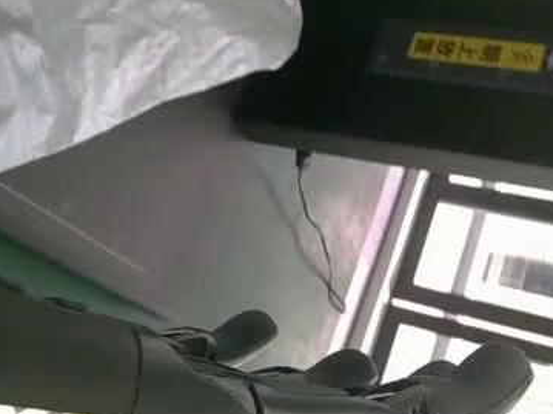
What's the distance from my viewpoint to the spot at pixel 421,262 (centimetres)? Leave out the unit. 261.1
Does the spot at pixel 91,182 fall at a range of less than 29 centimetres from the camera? no
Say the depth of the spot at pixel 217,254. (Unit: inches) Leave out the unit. 20.3
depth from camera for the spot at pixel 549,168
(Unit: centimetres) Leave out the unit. 36.9
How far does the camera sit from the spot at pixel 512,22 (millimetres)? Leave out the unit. 414
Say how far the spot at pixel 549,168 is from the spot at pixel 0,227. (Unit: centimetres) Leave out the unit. 29.7
